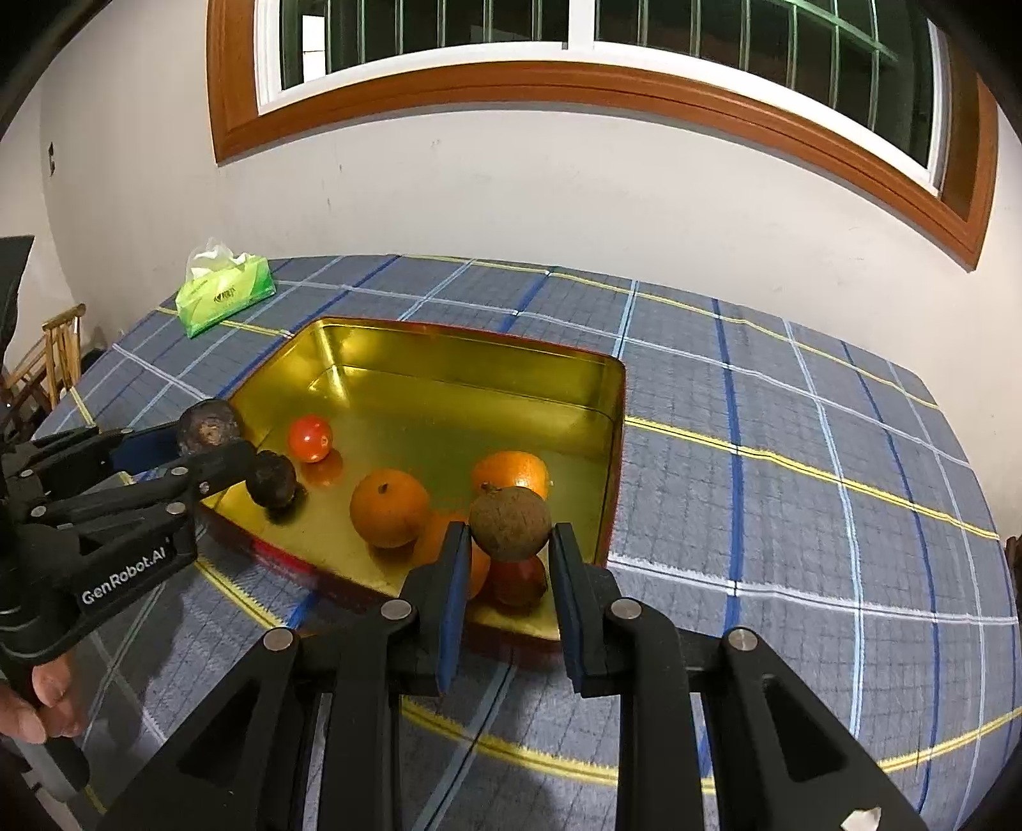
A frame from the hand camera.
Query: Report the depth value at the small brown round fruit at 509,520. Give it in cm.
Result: Roughly 11 cm.
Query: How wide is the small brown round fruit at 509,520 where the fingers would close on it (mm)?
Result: Best guess: 24 mm.
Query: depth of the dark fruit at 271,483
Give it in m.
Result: The dark fruit at 271,483 sits about 0.20 m away.
